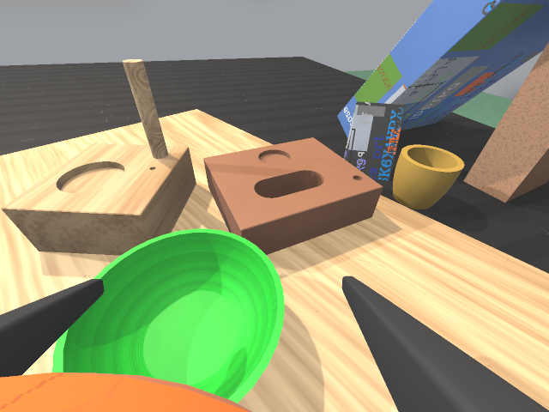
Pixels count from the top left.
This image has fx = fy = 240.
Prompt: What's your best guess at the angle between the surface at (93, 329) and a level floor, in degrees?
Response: approximately 66 degrees

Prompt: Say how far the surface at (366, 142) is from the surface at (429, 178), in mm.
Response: approximately 72mm

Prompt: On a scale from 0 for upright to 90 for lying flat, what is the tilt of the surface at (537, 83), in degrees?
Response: approximately 0 degrees

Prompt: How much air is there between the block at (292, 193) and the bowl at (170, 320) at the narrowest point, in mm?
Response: approximately 6mm

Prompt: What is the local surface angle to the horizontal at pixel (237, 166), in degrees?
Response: approximately 0 degrees

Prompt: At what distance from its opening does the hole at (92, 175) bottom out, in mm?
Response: approximately 6mm

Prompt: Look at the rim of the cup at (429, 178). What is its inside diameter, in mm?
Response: approximately 36mm

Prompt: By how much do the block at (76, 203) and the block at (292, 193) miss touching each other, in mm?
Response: approximately 13mm

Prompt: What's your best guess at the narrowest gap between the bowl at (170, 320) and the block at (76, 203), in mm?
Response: approximately 17mm

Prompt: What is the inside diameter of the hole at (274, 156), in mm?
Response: approximately 28mm

